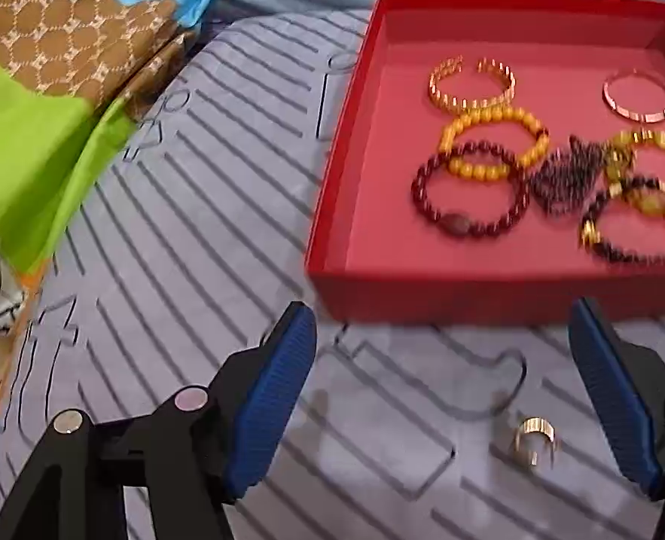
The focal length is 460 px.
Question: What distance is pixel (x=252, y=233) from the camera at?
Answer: I'd say 25.8 cm.

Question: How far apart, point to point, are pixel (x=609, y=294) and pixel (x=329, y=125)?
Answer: About 20.5 cm apart.

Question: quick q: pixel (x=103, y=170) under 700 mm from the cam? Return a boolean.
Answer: True

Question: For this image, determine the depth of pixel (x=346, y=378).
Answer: 20.4 cm from the camera.

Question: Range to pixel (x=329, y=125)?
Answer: I'd say 29.5 cm.

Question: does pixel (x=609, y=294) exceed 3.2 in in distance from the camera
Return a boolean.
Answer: True

